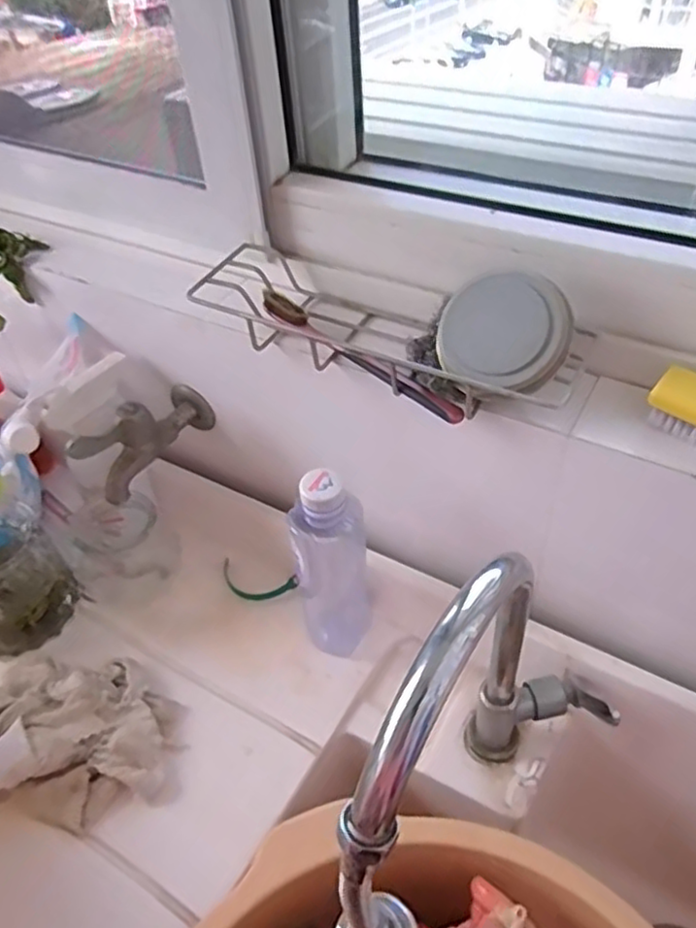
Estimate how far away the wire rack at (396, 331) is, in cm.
47.2
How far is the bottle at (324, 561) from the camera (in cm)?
52.6
